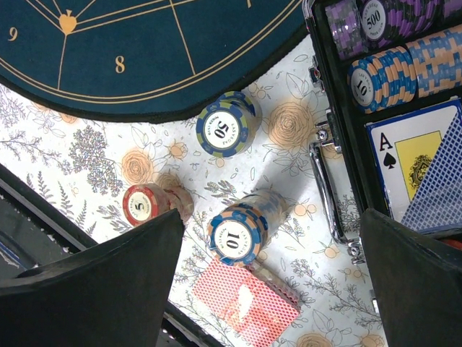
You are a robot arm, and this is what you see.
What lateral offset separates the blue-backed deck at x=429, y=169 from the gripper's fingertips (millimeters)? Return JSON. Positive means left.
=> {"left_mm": -116}
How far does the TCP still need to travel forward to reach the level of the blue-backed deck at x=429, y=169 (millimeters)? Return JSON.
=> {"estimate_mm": 69}
